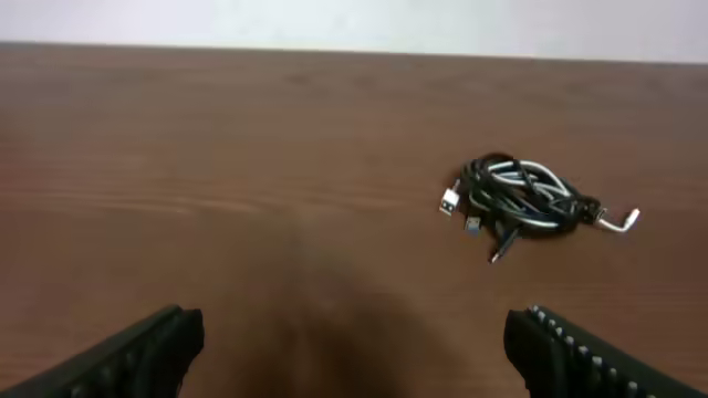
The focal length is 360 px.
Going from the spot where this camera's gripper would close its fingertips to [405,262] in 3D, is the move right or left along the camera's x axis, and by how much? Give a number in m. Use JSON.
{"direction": "right", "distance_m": 0.039}

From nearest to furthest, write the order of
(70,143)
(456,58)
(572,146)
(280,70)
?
1. (70,143)
2. (572,146)
3. (280,70)
4. (456,58)

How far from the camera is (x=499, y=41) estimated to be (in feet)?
1.86

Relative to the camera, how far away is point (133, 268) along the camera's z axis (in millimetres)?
266

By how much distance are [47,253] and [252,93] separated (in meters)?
0.28

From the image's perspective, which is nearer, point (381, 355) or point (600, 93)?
point (381, 355)

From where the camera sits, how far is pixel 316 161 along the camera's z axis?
36.6 cm

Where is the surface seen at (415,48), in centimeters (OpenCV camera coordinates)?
(9.3, -24.0, 56.8)

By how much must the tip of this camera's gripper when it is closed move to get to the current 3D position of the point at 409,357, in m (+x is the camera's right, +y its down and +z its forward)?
(0.035, 0.068, 0.134)

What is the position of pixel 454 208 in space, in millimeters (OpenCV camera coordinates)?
(87, 8, 323)

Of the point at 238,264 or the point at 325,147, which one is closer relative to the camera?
the point at 238,264

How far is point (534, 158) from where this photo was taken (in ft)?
1.28

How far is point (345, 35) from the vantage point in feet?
1.80

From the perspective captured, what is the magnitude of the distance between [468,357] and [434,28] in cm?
48.6

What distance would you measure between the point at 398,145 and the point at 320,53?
254 millimetres

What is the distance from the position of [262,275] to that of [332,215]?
0.08 meters

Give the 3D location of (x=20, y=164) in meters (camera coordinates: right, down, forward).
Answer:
(-0.323, -0.034, 0.341)

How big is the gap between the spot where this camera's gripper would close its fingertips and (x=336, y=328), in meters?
0.15

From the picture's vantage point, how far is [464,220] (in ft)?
1.04

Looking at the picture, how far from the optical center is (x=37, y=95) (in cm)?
42.9

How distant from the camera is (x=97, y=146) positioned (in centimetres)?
36.6

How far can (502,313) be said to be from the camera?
255mm

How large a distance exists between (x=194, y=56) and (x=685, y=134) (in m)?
0.67

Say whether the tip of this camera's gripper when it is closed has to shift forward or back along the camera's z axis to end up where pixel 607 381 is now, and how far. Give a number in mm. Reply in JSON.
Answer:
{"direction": "back", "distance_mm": 28}

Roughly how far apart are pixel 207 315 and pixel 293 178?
5.88 inches

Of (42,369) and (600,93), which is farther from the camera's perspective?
(600,93)

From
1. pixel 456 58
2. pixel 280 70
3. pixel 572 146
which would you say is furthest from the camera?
pixel 456 58
